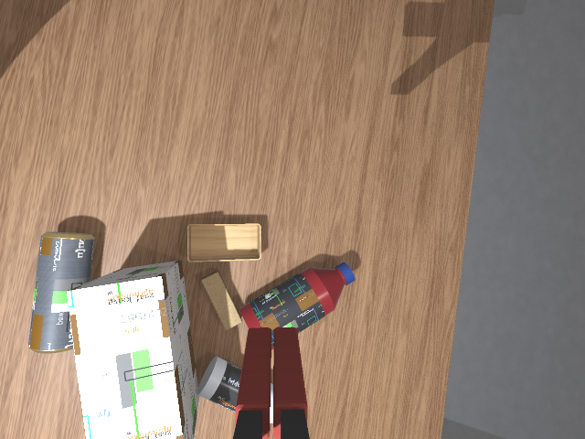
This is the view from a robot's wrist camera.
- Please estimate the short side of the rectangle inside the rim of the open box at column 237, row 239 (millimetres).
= 46
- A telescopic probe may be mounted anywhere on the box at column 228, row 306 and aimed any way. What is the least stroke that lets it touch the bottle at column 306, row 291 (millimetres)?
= 5
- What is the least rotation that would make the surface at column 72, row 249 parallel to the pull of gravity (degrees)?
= 57
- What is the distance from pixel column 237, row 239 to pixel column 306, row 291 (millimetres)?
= 124
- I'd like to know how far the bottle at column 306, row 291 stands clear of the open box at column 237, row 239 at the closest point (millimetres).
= 44
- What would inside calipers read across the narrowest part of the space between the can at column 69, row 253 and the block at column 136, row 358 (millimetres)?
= 25
